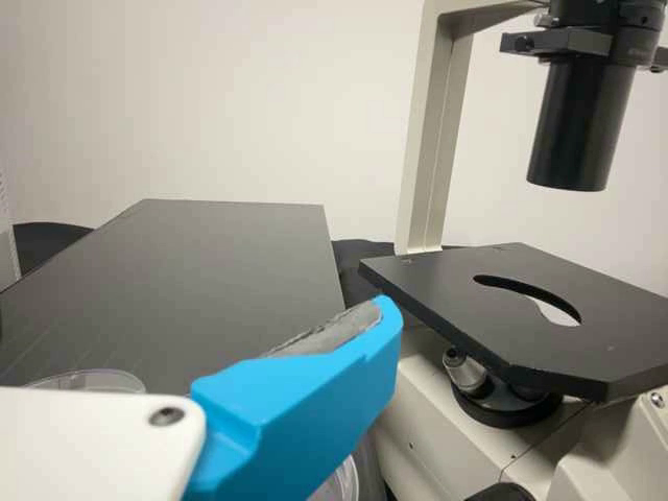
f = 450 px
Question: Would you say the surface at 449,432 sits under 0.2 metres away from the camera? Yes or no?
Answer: no

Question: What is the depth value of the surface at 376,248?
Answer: about 1.066 metres

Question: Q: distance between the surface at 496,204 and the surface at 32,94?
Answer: about 1.051 metres

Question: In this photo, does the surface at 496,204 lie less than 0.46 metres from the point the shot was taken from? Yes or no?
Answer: no

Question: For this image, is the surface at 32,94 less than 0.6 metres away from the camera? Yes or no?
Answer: no

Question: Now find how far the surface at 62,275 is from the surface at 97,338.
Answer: about 0.127 metres

